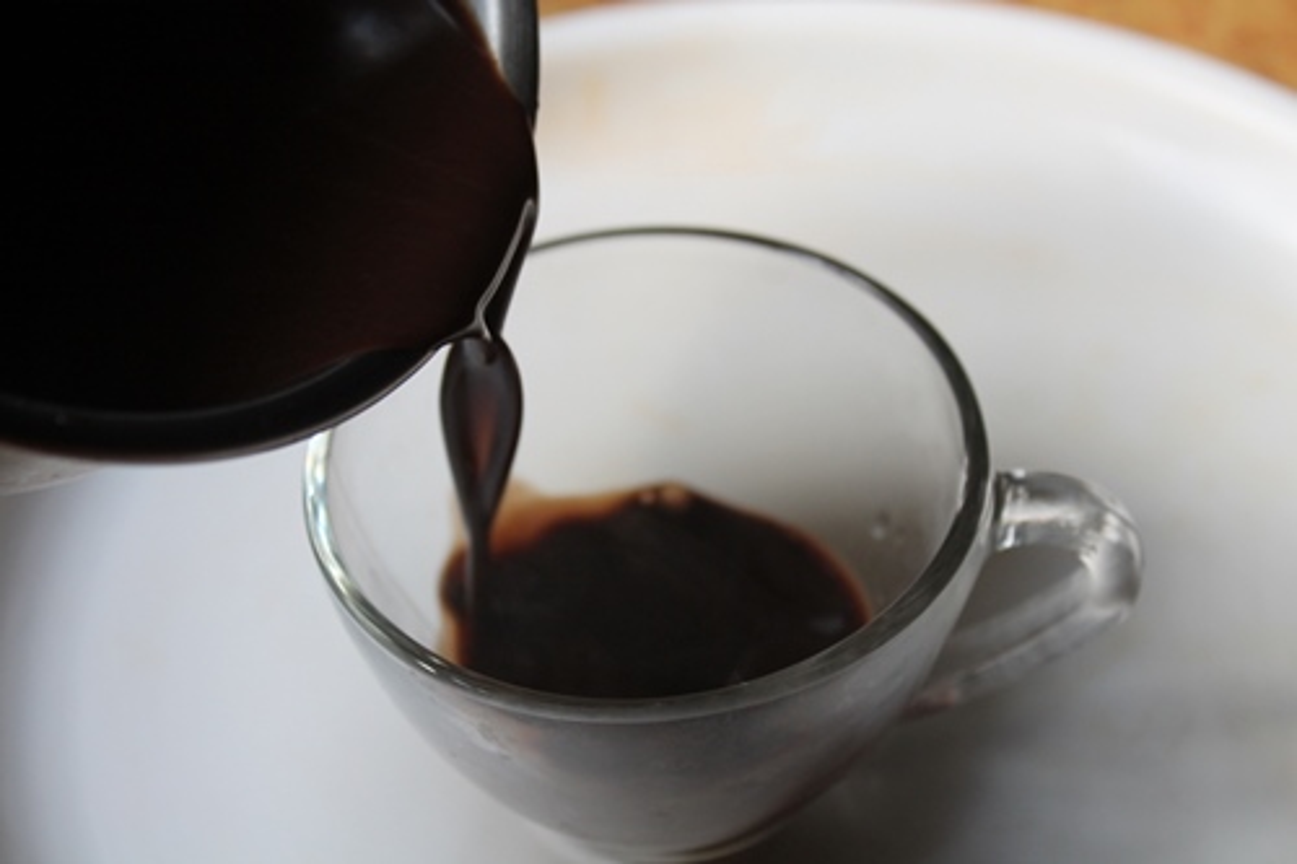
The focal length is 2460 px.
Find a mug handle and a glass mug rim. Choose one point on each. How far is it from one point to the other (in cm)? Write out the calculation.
Mug handle: at (1046, 598), depth ≈ 33.1 cm
Glass mug rim: at (730, 694), depth ≈ 28.9 cm
Gap in the image plane ≈ 4.5 cm
Depth gap = 33.1 - 28.9 = 4.2 cm
Straight-line distance = sqrt(gap in the image plane^2 + depth gap^2) = sqrt(4.5^2 + 4.2^2) = 6.2 cm
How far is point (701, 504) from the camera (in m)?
0.367
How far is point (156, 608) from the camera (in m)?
0.362
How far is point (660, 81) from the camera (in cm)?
42.8
